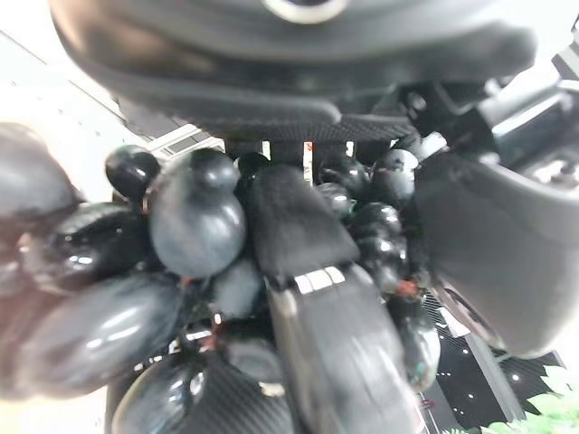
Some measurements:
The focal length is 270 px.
Between the spot at pixel <327, 117> and the spot at pixel <434, 259>, the one more in the foreground is the spot at pixel <327, 117>.
Taking depth into account, the spot at pixel <31, 226> and the spot at pixel <267, 351> are 6.6 centimetres apart.
The image puts the spot at pixel <267, 351> at a depth of 7.3 centimetres.
Measured point to point, the spot at pixel <434, 259> and the spot at pixel <143, 227> are 8.3 centimetres apart.
